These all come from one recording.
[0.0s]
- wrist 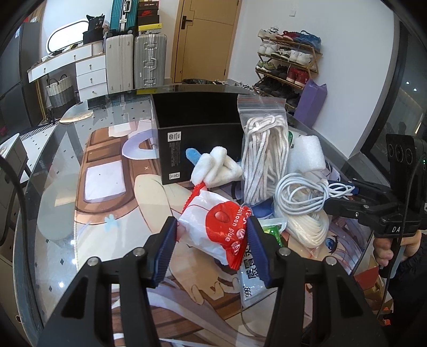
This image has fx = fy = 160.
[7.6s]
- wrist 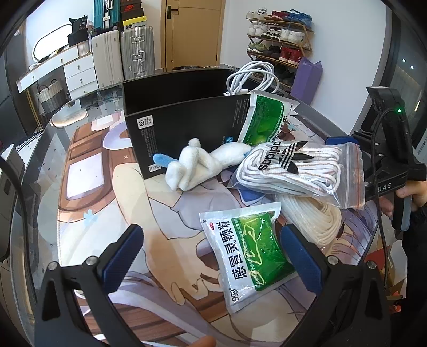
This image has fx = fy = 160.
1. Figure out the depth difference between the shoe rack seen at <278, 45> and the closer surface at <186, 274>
approximately 1058 millimetres
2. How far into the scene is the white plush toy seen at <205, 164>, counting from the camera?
approximately 141 millimetres
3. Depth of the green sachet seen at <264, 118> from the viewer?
approximately 168 millimetres
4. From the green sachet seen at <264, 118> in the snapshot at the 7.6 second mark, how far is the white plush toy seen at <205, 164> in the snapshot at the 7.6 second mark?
approximately 88 millimetres
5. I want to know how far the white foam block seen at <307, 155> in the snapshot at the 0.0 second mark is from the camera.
approximately 144 millimetres
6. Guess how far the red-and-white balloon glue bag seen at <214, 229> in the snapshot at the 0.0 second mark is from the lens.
approximately 115 millimetres
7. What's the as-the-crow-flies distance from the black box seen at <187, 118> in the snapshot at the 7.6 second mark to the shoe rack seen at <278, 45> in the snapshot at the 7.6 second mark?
approximately 1783 millimetres
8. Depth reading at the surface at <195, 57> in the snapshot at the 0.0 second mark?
approximately 1911 millimetres
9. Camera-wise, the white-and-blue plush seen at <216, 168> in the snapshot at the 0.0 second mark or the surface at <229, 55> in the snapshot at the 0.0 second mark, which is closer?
the white-and-blue plush seen at <216, 168> in the snapshot at the 0.0 second mark
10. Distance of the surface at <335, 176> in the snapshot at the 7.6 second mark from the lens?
approximately 98 millimetres
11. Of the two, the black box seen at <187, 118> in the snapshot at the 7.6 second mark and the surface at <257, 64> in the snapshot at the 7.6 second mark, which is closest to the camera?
the black box seen at <187, 118> in the snapshot at the 7.6 second mark
